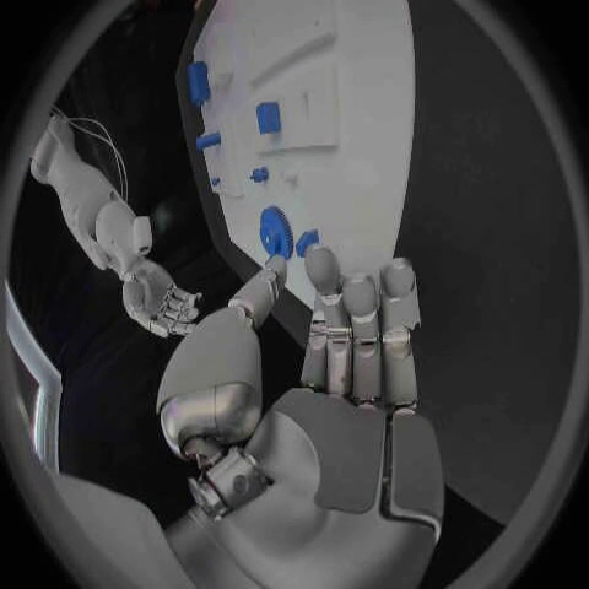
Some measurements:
Input: Nearer to camera: the gear at (276, 228), or the surface at (309, 221)?
Output: the surface at (309, 221)
Input: i need the depth for the surface at (398, 171)
Output: about 8.5cm
Input: distance from camera to the surface at (276, 187)?
Output: about 18.0cm
Input: What's the camera depth reading for the surface at (368, 127)?
Output: about 8.3cm
Input: What's the distance to the surface at (423, 282) from the camera position?
Output: about 10.9cm
Input: Depth-wise, the surface at (242, 226) or the surface at (238, 177): which comes first?
Output: the surface at (238, 177)
Input: Between the gear at (276, 228) and the surface at (238, 177), how far is it?
Output: about 10.7cm
